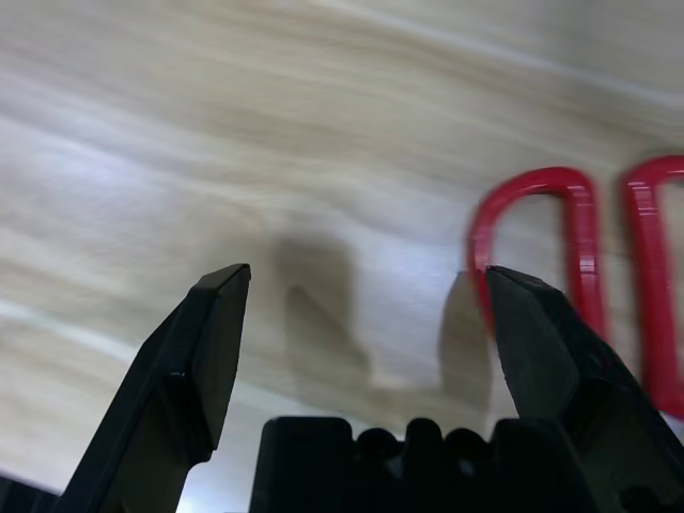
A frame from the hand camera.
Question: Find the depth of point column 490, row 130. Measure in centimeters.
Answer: 14 cm from the camera.

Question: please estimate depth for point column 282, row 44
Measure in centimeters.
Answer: Maybe 15 cm.

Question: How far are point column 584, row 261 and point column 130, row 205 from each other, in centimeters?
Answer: Around 15 cm.

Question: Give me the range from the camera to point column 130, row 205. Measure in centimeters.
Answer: Somewhere near 14 cm.

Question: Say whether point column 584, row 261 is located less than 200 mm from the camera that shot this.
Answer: yes

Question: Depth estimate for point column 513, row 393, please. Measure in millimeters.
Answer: 104 mm from the camera.

